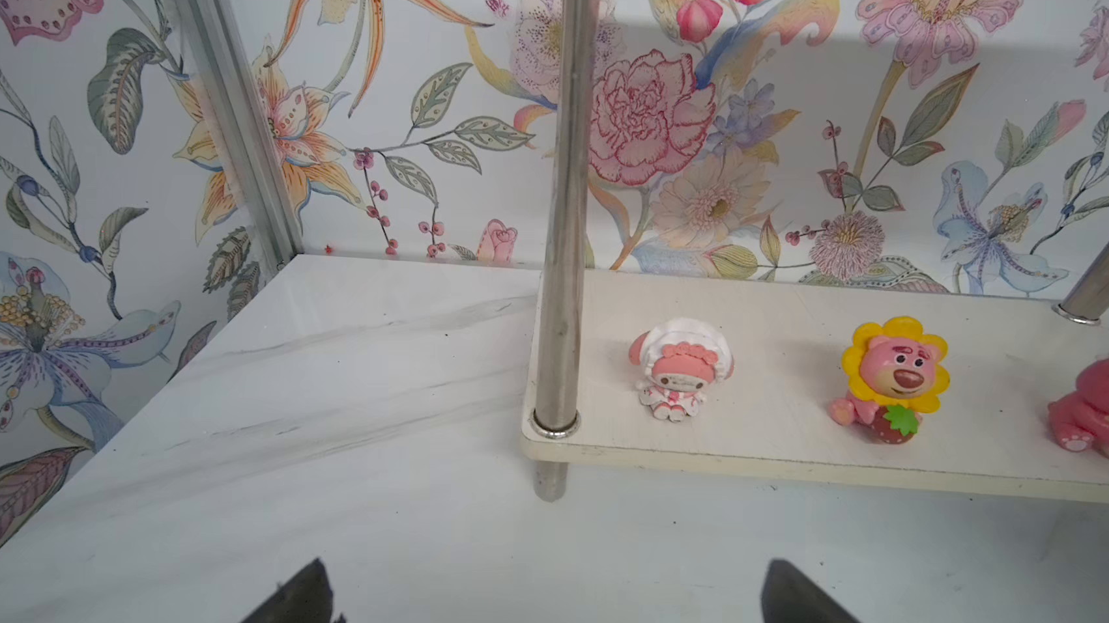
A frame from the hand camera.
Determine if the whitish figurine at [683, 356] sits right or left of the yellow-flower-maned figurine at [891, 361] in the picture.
left
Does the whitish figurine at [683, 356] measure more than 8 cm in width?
No
